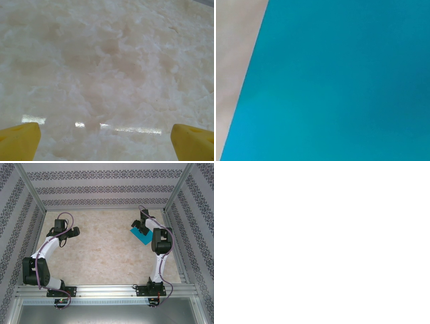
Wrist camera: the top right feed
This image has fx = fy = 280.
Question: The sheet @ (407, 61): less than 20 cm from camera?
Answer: Yes.

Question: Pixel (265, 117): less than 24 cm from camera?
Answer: Yes.

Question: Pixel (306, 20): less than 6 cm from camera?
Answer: No.

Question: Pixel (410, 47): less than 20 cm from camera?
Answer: Yes.

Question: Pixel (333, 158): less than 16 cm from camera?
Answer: Yes.

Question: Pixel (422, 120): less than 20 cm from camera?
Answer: Yes.

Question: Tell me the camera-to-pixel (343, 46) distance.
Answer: Approximately 9.5 cm.

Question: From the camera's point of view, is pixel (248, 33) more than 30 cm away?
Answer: No.

